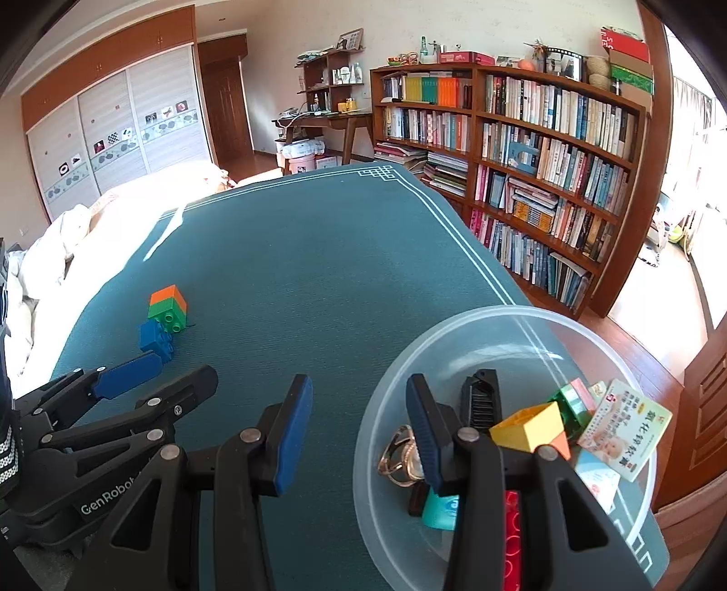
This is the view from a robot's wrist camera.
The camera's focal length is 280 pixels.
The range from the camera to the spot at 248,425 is 17.5 centimetres.
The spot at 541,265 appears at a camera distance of 116.4 centimetres.
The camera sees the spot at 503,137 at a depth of 99.6 centimetres.
